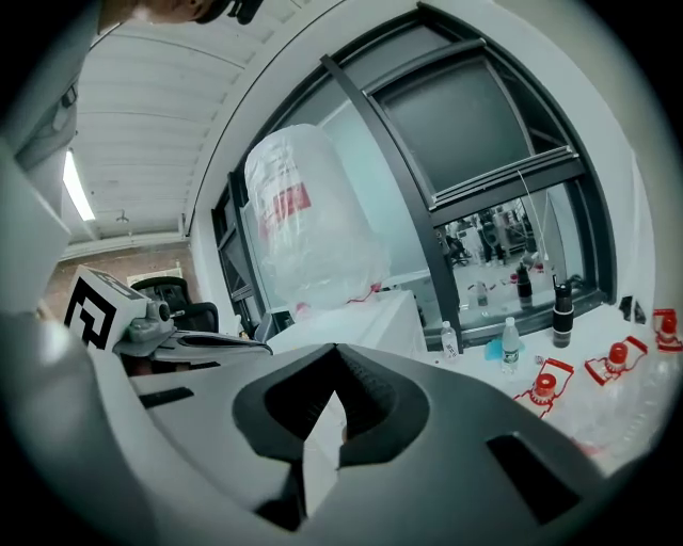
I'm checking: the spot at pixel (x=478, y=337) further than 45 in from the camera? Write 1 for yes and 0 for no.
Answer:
0
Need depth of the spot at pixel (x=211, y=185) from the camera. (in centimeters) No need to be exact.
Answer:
175 cm
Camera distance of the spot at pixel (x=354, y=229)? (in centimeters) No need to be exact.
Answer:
31 cm
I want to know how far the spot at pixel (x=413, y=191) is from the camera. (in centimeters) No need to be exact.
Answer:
64 cm
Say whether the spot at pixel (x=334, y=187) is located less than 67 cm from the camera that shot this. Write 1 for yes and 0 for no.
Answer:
1
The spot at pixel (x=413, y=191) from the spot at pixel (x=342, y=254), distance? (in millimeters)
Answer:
568 mm
